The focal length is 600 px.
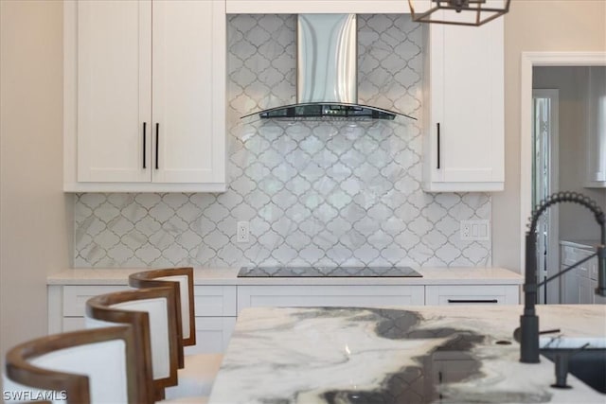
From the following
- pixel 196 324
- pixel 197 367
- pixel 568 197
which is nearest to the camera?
pixel 568 197

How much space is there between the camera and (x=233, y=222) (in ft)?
12.6

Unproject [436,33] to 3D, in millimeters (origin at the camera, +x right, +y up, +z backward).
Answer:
(780, 988, -3547)

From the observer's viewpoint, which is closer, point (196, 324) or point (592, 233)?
point (196, 324)

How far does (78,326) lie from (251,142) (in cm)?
149

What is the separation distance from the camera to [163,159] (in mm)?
3488

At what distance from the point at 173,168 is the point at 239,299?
844 millimetres

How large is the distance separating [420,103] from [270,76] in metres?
0.97

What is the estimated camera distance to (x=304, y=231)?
3840mm

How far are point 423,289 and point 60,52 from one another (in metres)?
2.46

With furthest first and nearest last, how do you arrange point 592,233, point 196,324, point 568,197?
point 592,233
point 196,324
point 568,197

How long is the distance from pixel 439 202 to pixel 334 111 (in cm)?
94

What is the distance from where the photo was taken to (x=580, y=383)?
53.4 inches

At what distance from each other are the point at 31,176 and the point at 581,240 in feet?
14.8

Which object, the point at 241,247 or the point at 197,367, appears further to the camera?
the point at 241,247

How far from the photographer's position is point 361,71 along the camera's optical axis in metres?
3.83

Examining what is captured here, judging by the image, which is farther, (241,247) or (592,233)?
(592,233)

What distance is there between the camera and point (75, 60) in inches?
137

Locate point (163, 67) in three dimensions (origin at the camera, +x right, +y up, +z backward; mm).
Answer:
(-804, 774, -3482)

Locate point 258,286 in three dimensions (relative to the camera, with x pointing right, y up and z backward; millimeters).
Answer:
(-242, -463, -3322)

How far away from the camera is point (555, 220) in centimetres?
563

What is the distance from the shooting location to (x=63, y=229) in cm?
363

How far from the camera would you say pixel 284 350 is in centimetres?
163
